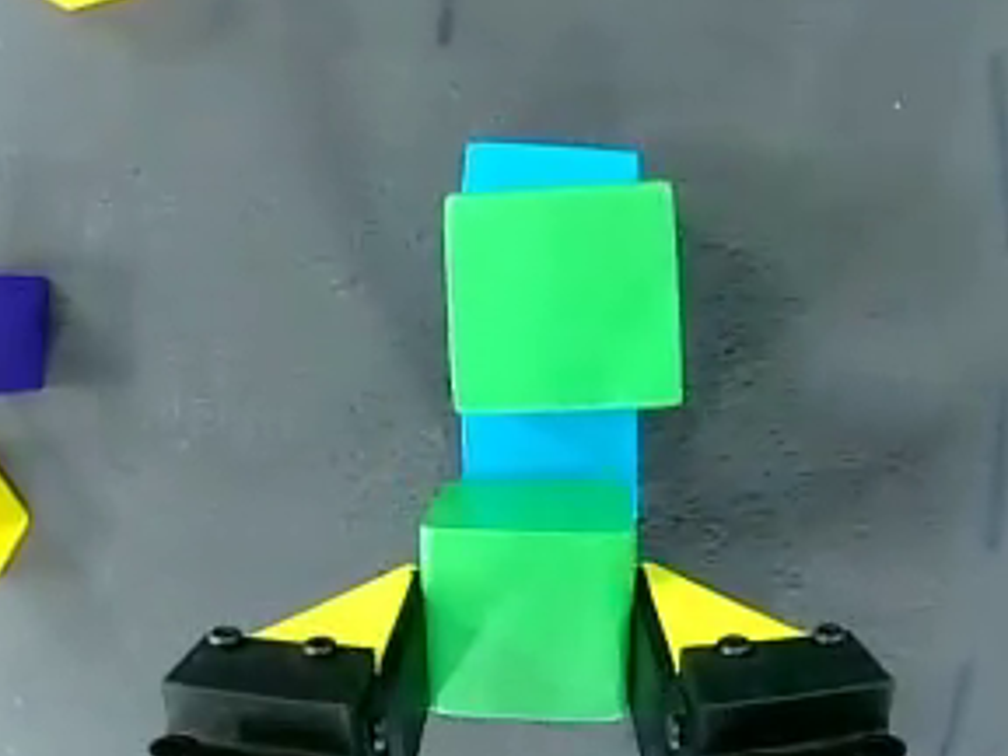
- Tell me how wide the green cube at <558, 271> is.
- 29mm
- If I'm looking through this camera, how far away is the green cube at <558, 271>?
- 94mm
